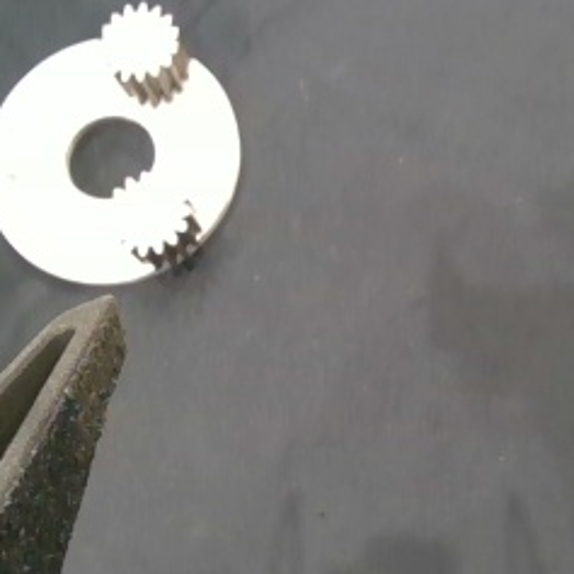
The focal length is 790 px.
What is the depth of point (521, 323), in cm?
39.3
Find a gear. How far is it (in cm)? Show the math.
Position in the image: (141, 32)
Opposite edges: (115, 66), (180, 40)
Size in pixels = sqrt((180 - 115)**2 + (66 - 40)**2) = 70 px
Physical size ~ 3.6 cm
Depth = focal length * physical size / size in pixels = 790 * 3.6 / 70 = 40.6 cm
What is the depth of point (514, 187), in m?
0.406
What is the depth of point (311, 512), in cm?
38.2
